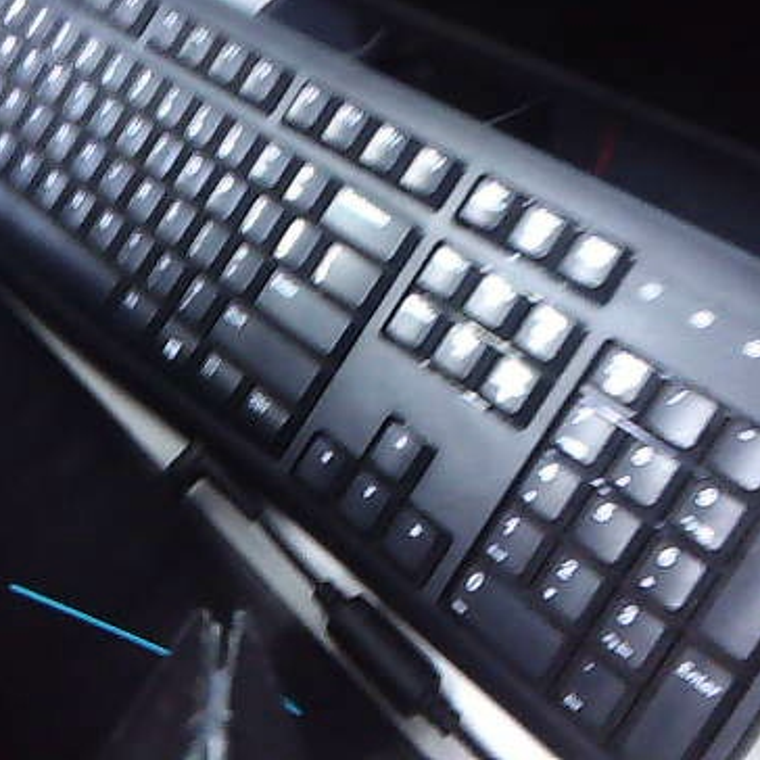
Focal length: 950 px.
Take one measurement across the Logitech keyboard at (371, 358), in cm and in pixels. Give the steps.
Real size ~ 13.0 cm
Endpoints: (288, 509), (498, 131)
Size in pixels = sqrt((498 - 288)**2 + (509 - 131)**2) = 432 px
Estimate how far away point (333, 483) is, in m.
0.273
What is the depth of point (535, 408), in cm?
25.7
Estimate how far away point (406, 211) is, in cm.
29.1
